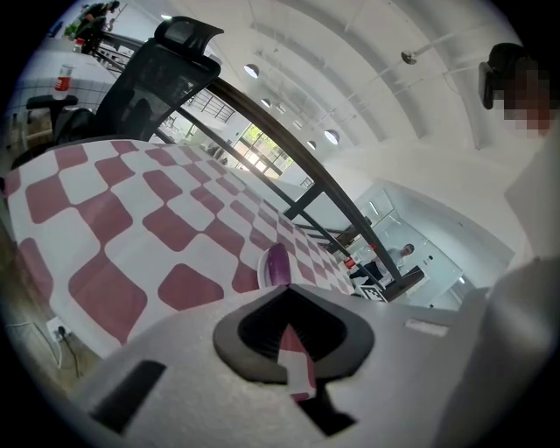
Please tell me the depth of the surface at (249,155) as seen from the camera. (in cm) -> About 508.5 centimeters.
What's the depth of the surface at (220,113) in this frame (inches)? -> About 168.2 inches.
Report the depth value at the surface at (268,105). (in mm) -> About 4525 millimeters.
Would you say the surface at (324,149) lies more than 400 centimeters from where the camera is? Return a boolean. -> True
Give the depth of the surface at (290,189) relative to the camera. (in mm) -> About 2077 millimeters.
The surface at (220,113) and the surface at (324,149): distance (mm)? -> About 4732 millimeters.
